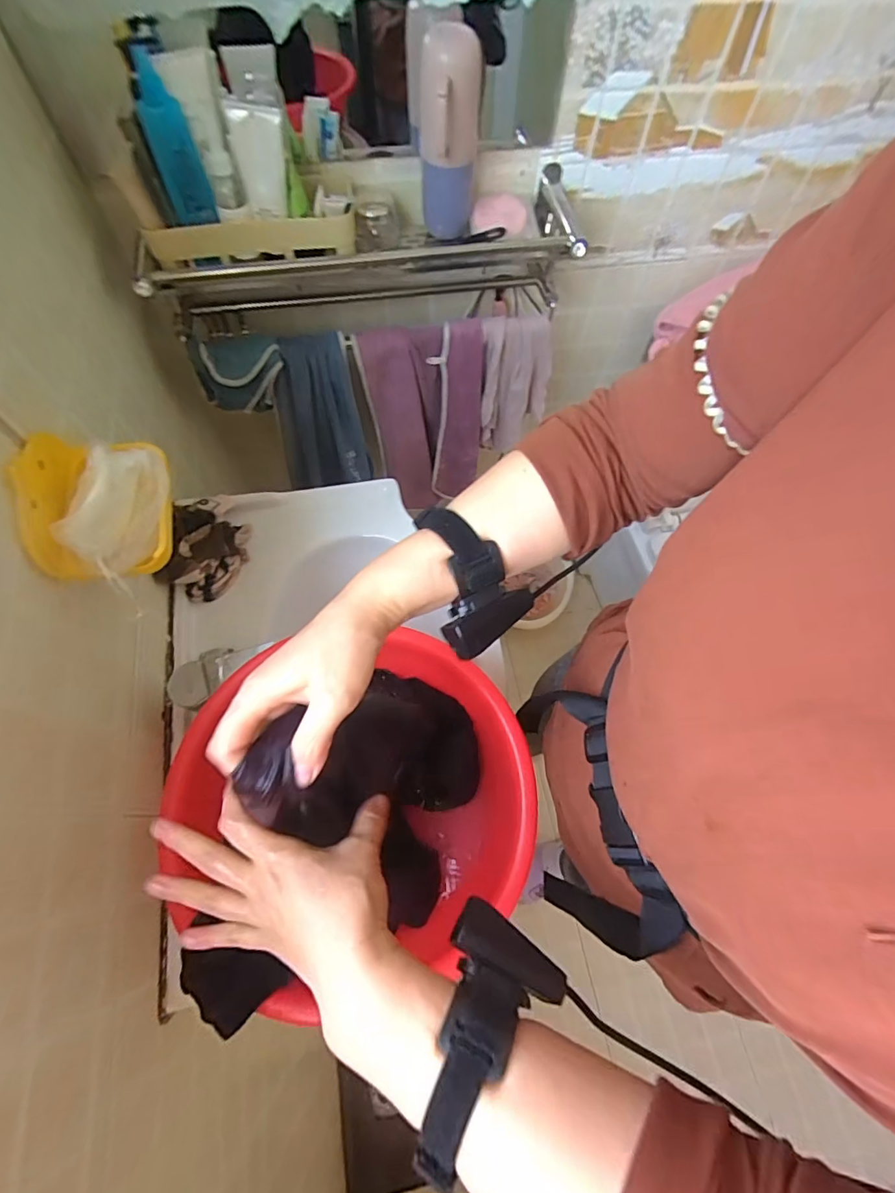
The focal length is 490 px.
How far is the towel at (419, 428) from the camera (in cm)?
91.6
